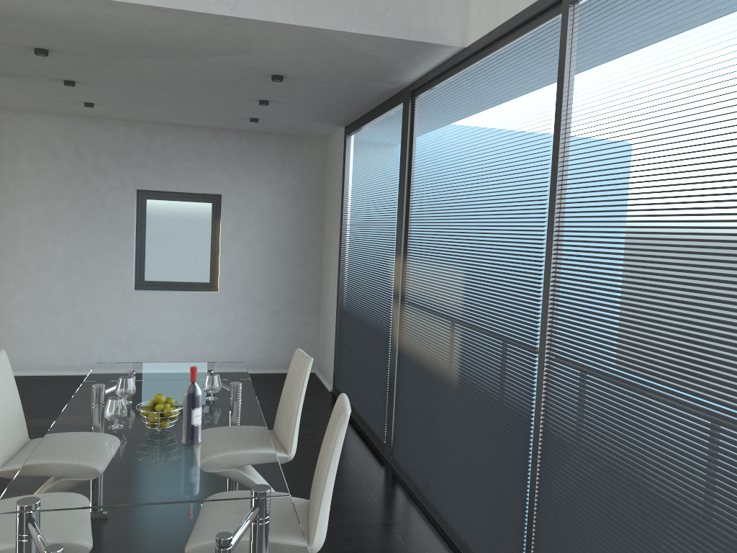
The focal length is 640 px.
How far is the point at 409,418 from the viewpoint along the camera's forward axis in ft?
13.9

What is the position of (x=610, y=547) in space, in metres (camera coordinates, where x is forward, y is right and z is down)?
(2.18, 0.83, 0.93)

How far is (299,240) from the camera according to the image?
23.9ft

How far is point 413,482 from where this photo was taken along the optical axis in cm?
414

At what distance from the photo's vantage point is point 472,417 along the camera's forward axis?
3.28 m

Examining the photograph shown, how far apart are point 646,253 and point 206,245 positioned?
5854mm

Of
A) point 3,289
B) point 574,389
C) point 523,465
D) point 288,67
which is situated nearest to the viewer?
point 574,389

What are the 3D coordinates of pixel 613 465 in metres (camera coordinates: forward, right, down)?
(2.18, 0.84, 0.65)

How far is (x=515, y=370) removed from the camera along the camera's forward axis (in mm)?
2866

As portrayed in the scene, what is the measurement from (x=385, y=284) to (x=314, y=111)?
1812mm

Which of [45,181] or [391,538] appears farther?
[45,181]

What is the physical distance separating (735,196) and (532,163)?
117cm

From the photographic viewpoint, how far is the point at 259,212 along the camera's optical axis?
7.14 m

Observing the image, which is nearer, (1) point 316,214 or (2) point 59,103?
(2) point 59,103

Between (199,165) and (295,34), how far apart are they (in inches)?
149

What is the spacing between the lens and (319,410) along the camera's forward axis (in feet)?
19.3

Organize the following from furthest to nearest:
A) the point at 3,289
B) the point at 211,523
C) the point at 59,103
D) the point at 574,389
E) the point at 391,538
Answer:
the point at 3,289 > the point at 59,103 > the point at 391,538 > the point at 574,389 > the point at 211,523

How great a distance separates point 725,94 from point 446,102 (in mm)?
2216

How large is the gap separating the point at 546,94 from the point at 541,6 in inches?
15.0

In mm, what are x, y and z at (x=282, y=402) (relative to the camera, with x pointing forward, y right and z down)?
(3644, -491, 717)

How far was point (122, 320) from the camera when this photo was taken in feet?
22.5

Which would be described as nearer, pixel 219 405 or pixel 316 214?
pixel 219 405

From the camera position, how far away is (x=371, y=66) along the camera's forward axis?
4022mm
